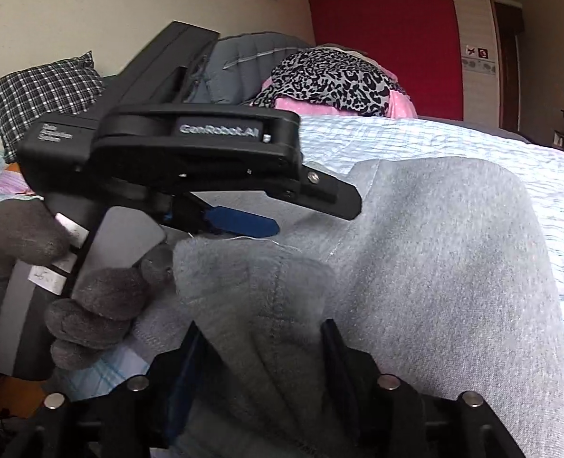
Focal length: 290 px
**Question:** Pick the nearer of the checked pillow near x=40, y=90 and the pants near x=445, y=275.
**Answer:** The pants

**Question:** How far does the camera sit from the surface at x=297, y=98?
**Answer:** About 1.154 meters

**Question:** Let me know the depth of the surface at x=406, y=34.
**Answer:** About 2.659 meters

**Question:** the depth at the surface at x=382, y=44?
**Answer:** About 2.861 meters

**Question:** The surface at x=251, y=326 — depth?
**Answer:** About 0.109 meters

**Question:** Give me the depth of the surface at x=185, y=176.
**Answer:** About 0.117 meters

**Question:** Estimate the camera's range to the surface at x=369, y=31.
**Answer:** About 2.850 meters

